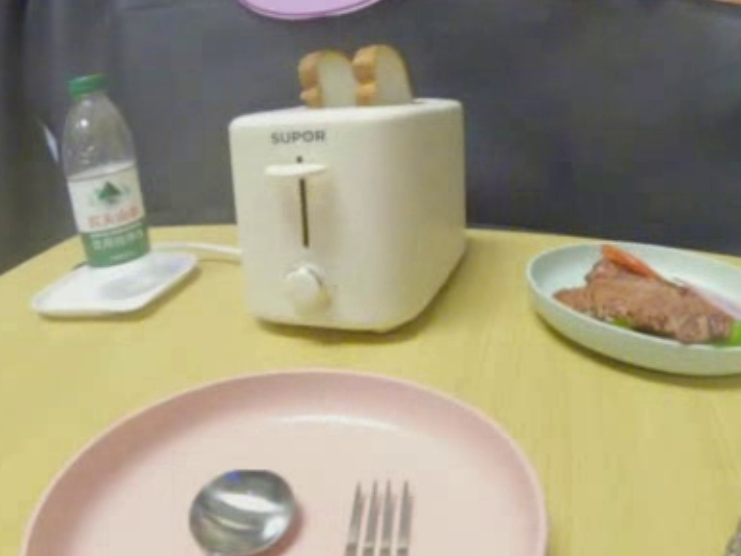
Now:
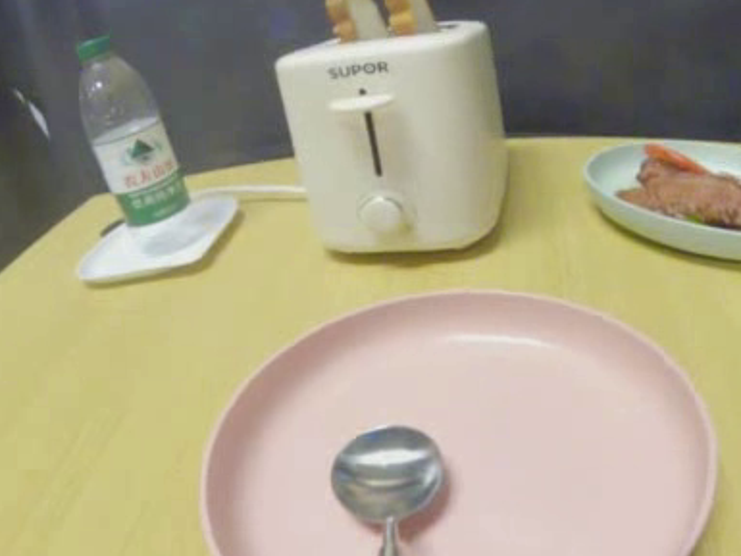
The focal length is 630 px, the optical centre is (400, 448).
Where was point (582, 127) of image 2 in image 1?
[552, 224]
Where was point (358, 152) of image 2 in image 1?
[289, 221]
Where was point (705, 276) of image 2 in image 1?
[621, 383]
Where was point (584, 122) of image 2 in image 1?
[556, 218]
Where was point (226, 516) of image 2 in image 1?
[51, 551]
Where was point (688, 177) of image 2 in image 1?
[632, 280]
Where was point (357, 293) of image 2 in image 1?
[265, 361]
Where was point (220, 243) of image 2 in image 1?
[166, 296]
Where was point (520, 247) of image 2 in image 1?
[443, 336]
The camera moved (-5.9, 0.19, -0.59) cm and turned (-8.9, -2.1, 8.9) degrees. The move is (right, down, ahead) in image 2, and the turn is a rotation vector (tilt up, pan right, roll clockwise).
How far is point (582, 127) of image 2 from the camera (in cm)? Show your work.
Same point in image 1: (552, 224)
Lens distortion: too large to triangulate
Depth by eye ≈ 63.9 cm
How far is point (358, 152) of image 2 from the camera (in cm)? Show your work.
Same point in image 1: (289, 221)
Lens distortion: too large to triangulate
Depth by eye ≈ 34.3 cm
